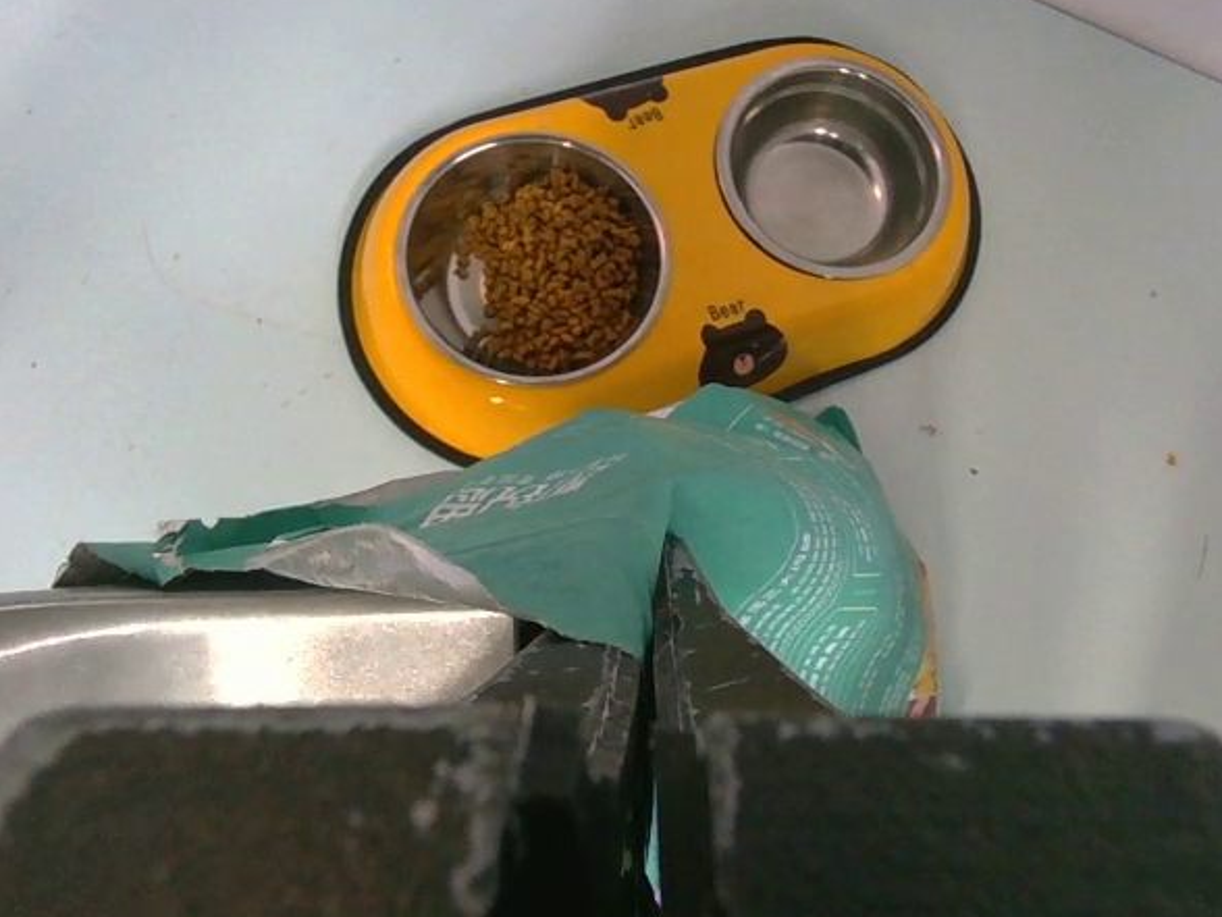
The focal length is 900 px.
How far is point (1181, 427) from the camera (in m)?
0.537
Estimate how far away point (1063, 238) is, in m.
0.553
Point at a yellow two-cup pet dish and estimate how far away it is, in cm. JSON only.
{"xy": [772, 154], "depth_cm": 52.8}
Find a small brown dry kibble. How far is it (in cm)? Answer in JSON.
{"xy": [551, 238], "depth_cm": 47.5}
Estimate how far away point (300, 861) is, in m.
0.032
